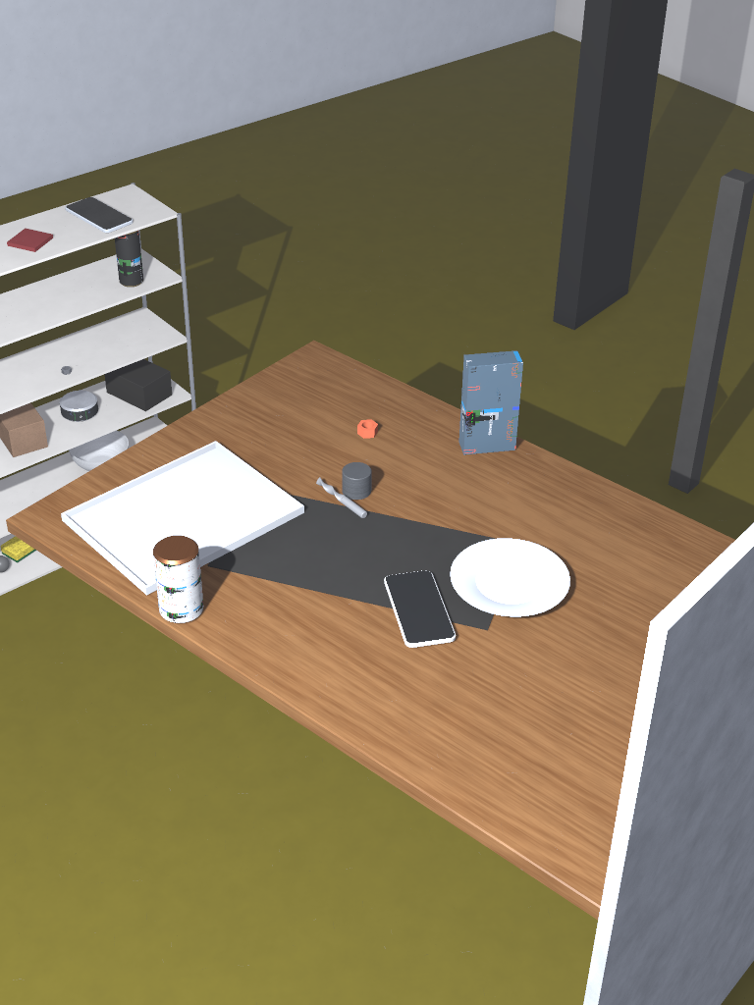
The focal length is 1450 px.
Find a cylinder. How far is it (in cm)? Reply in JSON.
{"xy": [356, 481], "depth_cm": 236.2}
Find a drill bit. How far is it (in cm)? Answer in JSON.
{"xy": [343, 499], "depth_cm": 236.5}
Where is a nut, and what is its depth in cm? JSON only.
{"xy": [367, 429], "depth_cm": 251.7}
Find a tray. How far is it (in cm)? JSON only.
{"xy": [182, 504], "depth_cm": 236.2}
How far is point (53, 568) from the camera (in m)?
3.366
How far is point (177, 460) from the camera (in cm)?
243.8
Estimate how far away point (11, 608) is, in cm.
326.4
